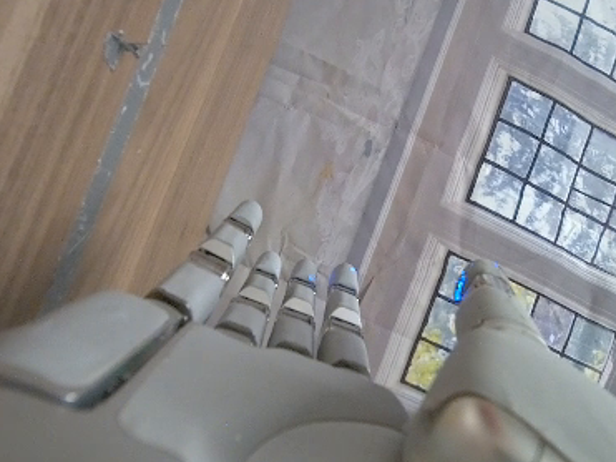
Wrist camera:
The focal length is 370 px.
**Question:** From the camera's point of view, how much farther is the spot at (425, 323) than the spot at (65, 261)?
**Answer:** 264 millimetres

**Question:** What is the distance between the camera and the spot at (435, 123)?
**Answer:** 485 millimetres

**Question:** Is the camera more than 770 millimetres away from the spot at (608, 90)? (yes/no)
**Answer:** No

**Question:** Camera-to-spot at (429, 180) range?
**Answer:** 476 millimetres

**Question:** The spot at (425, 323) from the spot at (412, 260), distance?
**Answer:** 75 millimetres

